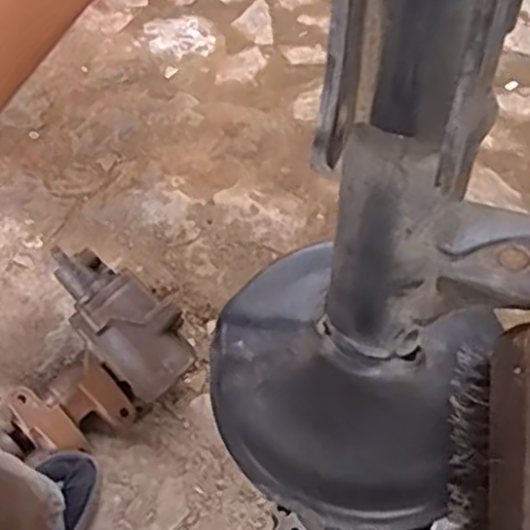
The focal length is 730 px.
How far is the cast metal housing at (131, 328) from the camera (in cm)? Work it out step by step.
Opposite edges: (53, 249), (173, 387)
Real size ≈ 24.9 cm
Size in pixels = sqrt((173 - 53)^2 + (387 - 249)^2) = 183 px
Distance from the camera = focal length * real size / size in pixels = 730 * 24.9 / 183 = 99.3 cm
